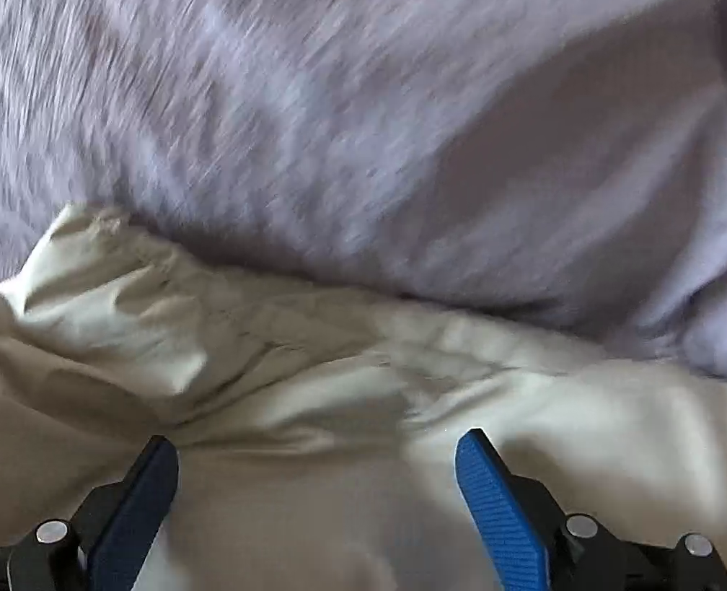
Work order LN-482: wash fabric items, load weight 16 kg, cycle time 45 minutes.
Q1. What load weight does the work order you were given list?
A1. The work order lists a load weight of 16 kg.

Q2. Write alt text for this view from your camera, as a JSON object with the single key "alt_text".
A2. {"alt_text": "Two blue-padded gripper fingers over crumpled beige fabric, with soft greyish-purple fabric behind it."}

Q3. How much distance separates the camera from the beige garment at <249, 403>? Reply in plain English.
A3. The camera is separated from the beige garment at <249, 403> by 13.9 centimetres.

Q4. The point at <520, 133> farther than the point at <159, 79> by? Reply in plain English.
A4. The front-to-back separation from the point at <159, 79> back to the point at <520, 133> is 2.5 centimetres.

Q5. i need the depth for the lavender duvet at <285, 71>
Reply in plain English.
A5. The depth of the lavender duvet at <285, 71> is 11.6 centimetres.

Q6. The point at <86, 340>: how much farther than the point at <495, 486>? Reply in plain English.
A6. How much farther the point at <86, 340> is than the point at <495, 486> from the camera: 2.8 centimetres.

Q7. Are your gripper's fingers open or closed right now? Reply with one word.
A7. Open

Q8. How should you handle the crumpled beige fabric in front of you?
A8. Pinch a raised fold gently and lift it slowly so the fabric doesn't snag or tear.

